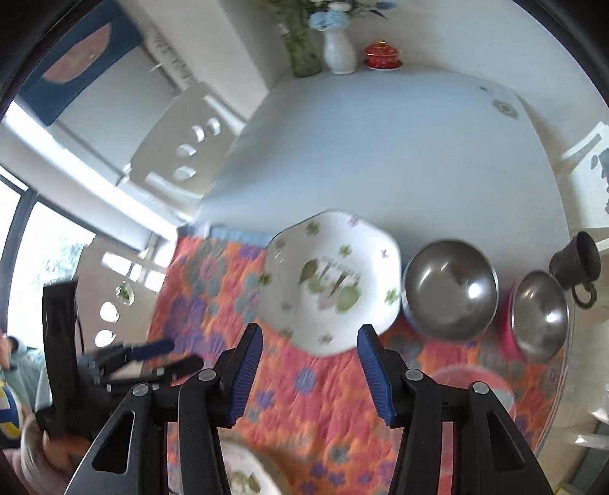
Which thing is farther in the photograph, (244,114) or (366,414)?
(244,114)

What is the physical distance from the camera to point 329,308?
30.9 cm

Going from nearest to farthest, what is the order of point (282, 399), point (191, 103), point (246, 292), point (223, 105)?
point (282, 399)
point (246, 292)
point (191, 103)
point (223, 105)

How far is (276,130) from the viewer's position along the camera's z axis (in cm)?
48.0

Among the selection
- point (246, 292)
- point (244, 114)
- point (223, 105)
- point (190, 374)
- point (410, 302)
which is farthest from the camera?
point (244, 114)

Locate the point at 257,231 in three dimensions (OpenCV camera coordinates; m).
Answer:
(-0.084, -0.063, 0.389)

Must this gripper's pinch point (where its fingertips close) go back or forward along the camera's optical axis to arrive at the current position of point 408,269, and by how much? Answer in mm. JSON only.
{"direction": "forward", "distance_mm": 108}

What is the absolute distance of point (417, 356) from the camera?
0.26m

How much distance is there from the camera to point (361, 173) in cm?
37.4

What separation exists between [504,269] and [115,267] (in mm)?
738

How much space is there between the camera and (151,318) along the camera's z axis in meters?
0.39

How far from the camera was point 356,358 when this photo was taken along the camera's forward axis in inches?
11.04

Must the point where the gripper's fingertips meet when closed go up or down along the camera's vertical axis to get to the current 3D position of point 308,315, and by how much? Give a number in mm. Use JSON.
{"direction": "down", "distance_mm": 28}

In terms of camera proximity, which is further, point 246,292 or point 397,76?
point 397,76

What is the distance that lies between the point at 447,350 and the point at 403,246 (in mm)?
156

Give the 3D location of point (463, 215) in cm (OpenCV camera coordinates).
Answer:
(24.7, -8.3, 30.3)

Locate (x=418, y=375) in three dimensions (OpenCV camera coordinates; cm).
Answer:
(4.0, 3.8, 7.0)

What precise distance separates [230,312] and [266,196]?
0.21 metres

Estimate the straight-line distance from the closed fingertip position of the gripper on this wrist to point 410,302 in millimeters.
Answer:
148

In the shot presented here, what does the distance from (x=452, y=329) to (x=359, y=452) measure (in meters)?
0.20

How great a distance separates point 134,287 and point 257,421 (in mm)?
406

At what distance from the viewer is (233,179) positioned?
457 mm

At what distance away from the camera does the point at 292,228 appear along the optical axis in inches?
13.07

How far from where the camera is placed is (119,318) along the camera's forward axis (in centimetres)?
40.8

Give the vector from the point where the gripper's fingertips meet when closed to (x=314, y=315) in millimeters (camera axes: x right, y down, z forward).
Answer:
(10, 27, 183)

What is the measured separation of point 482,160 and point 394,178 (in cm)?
20.0
